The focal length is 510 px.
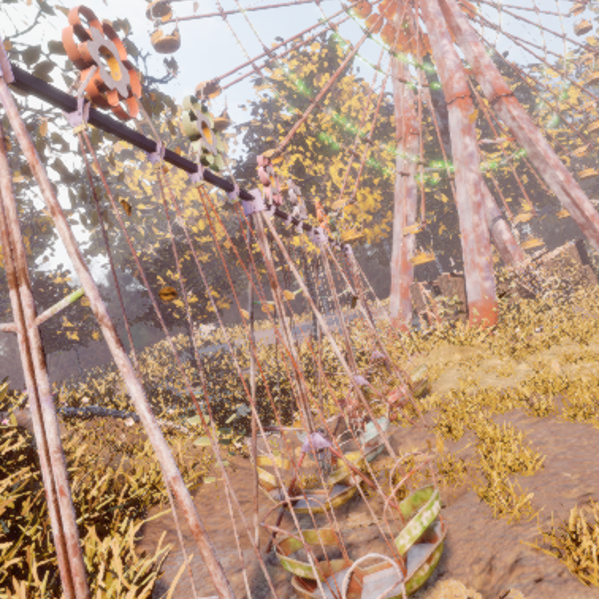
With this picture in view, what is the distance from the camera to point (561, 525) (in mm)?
7096

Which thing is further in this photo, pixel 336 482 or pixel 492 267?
pixel 492 267

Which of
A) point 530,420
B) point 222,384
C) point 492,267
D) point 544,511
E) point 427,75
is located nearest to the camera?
point 544,511

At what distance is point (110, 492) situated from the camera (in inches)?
448

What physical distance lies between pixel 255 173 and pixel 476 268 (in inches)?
788

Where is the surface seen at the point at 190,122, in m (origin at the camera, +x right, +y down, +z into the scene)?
(-1.61, -2.65, 7.26)

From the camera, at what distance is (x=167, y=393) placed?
3577 cm

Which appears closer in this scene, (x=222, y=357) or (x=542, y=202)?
(x=222, y=357)

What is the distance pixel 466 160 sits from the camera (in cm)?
3207

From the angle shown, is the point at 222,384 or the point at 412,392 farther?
the point at 222,384

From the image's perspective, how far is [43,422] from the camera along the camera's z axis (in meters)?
3.34

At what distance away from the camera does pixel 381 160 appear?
62524 mm

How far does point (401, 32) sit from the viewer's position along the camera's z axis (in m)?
38.1

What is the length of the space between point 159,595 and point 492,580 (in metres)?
5.26

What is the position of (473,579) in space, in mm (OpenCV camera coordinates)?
(2384, 3777, 7437)

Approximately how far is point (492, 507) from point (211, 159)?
23.6 feet

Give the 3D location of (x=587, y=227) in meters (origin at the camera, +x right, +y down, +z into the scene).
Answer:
(20.72, -5.41, 36.22)

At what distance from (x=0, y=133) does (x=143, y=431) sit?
13.5 meters

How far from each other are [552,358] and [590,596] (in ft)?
41.5

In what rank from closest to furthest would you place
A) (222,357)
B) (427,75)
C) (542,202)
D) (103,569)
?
(103,569), (427,75), (222,357), (542,202)

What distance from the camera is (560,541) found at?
6854 millimetres

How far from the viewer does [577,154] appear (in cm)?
4443

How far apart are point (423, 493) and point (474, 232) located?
85.6 ft
